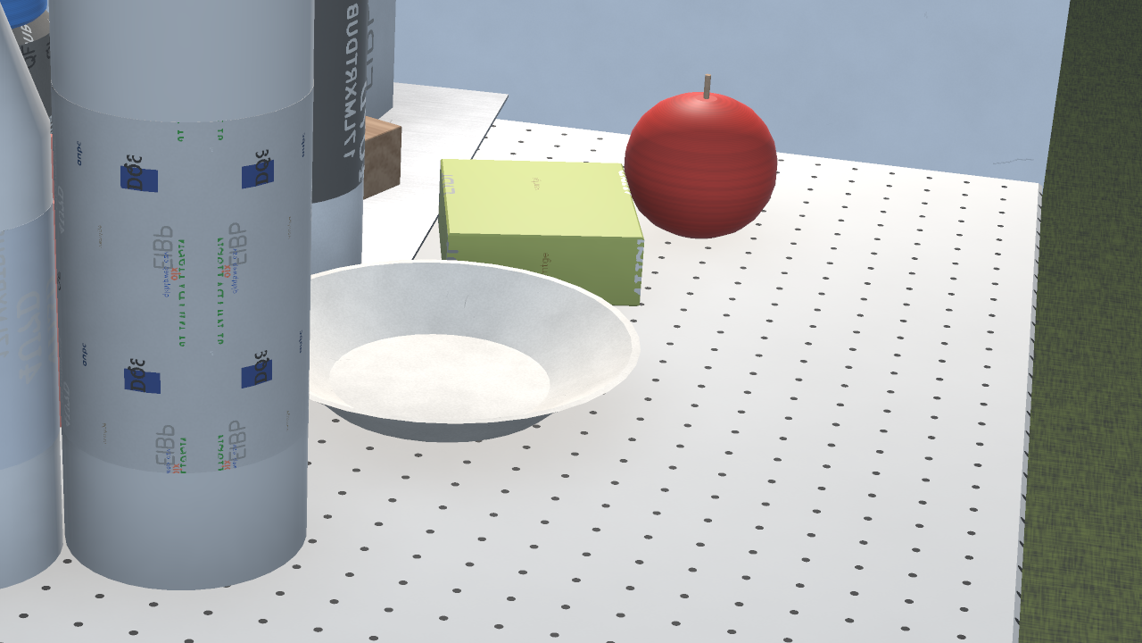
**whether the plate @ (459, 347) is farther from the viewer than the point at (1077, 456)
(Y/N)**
N

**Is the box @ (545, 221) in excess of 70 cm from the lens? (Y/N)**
Y

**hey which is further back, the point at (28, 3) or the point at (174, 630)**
the point at (28, 3)

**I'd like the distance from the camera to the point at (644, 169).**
100.6 cm

